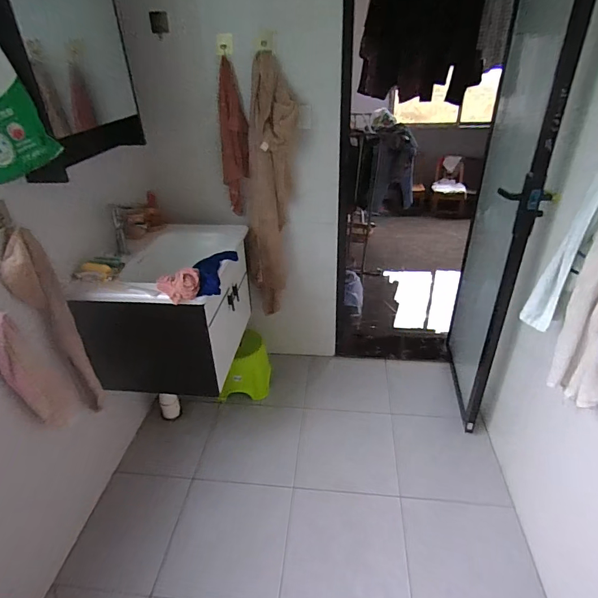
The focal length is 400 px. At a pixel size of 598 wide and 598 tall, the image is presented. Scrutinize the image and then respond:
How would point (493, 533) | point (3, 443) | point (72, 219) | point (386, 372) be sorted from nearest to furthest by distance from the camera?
1. point (3, 443)
2. point (493, 533)
3. point (72, 219)
4. point (386, 372)

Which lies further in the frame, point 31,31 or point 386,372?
point 386,372

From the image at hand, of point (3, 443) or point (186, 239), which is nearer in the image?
point (3, 443)

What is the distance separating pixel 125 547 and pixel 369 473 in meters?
0.901

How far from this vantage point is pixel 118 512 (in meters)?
1.478

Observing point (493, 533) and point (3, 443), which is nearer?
point (3, 443)

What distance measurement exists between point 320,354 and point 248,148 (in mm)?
1071

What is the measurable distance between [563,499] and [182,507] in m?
1.246

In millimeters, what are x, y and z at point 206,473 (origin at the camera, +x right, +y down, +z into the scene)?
(-368, 697, 1595)

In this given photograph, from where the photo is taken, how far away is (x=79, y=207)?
1526 millimetres

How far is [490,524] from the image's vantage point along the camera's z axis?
52.34 inches

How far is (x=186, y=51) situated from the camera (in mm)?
1456

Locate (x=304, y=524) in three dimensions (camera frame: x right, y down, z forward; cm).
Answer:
(1.9, 78.6, 139.7)

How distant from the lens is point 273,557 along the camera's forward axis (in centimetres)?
131.6

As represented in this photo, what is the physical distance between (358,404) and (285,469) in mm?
489

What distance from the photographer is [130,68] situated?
4.535 feet

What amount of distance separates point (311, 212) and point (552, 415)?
1.160 meters

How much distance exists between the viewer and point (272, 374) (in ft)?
6.595

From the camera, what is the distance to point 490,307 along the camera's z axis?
4.534 feet

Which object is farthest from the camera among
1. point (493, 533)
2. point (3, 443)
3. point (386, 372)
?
point (386, 372)

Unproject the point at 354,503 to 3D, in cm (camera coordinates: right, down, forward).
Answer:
(20.1, 73.9, 144.8)

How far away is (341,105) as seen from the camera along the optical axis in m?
1.507

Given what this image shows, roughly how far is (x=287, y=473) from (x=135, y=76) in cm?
155.6
